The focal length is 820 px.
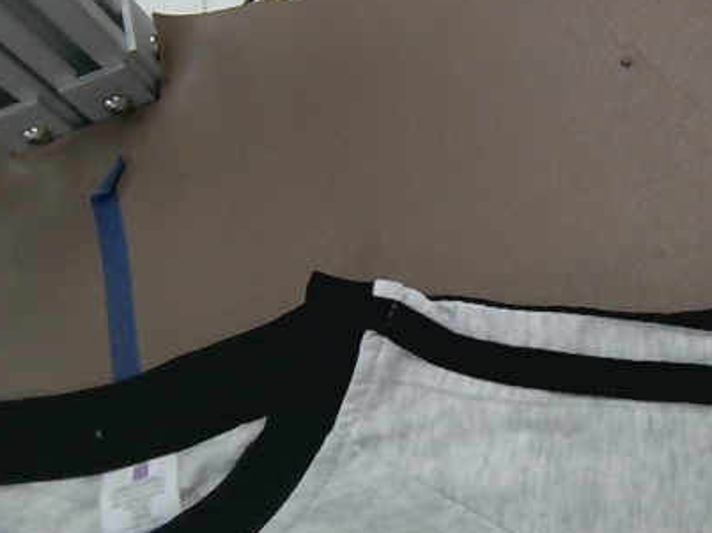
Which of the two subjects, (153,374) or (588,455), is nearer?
(588,455)

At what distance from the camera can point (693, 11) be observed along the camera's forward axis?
271mm

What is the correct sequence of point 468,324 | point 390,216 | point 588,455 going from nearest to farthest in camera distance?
1. point 588,455
2. point 468,324
3. point 390,216

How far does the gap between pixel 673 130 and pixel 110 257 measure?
205 mm

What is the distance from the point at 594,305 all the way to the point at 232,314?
12.3cm

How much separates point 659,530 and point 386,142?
0.156 m

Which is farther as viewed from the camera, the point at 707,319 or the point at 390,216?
the point at 390,216

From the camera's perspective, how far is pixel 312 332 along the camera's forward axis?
0.270 metres

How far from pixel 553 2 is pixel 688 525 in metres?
0.183

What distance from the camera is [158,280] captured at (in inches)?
11.92

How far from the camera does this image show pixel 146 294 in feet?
0.992

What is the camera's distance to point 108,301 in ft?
1.005

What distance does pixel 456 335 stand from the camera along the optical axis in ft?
0.832

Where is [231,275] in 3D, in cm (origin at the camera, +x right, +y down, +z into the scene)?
(-4.4, 0.3, 29.4)

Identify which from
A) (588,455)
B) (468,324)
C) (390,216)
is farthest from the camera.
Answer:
(390,216)

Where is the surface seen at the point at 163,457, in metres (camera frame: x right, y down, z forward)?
(-0.063, 0.063, 0.275)

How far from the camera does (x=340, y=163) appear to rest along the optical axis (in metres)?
0.295

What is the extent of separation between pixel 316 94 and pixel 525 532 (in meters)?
0.172

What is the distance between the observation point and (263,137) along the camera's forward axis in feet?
1.015

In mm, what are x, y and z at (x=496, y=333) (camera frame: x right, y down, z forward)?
(43, 21, 250)

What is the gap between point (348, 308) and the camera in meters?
0.265

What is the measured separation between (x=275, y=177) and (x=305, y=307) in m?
0.055

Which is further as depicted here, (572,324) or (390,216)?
(390,216)
